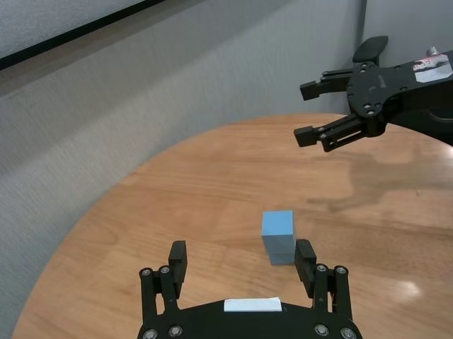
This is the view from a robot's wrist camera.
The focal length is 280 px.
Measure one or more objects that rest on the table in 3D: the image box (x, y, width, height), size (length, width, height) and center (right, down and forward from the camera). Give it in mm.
- blue block: [262, 210, 33, 51]; [29, 29, 60]; [57, 76, 286] mm
- blue block: [269, 253, 26, 12]; [26, 3, 18]; [60, 97, 294] mm

